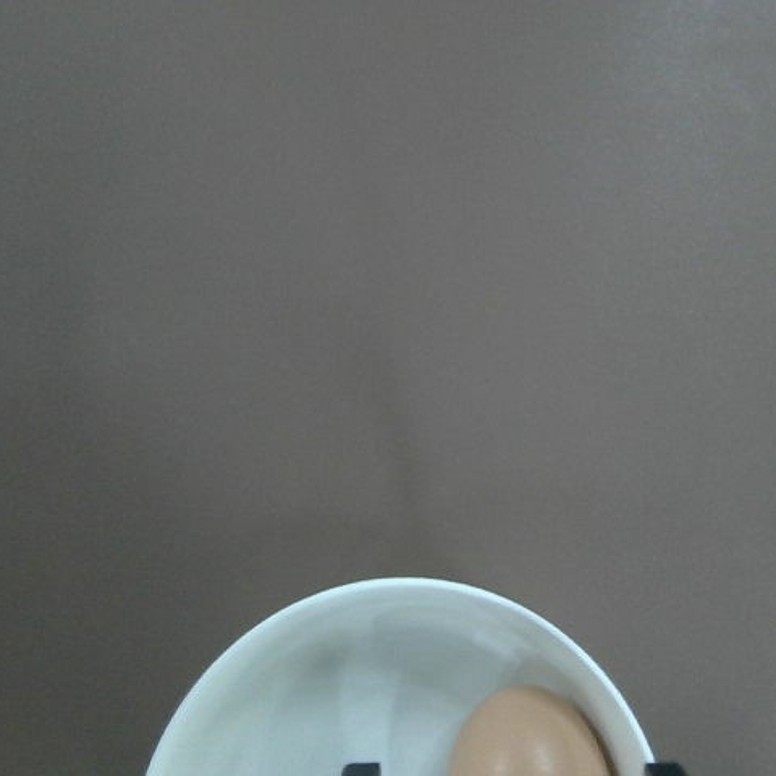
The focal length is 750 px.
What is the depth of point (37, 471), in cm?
22.2
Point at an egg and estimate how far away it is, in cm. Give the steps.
Position in the image: (524, 736)
Edge pixels: (461, 730), (594, 730)
Span in pixels = 594 − 461 = 133 px
True span ≈ 3.3 cm
Distance = focal length × true span ÷ span in pixels = 750 × 3.3 ÷ 133 = 18.6 cm
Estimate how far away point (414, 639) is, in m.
0.20
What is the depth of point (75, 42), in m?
0.25
